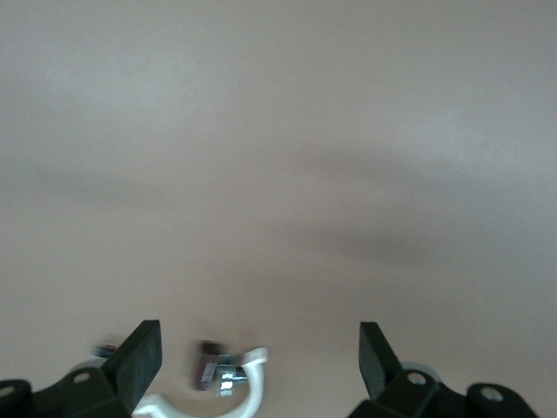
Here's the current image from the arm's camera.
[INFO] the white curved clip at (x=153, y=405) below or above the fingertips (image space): below
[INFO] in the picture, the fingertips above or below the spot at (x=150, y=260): below
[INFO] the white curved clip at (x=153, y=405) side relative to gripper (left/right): left
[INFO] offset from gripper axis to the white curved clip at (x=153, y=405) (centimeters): left by 17.4, down by 24.2
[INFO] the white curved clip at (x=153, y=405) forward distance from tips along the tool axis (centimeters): 29.6
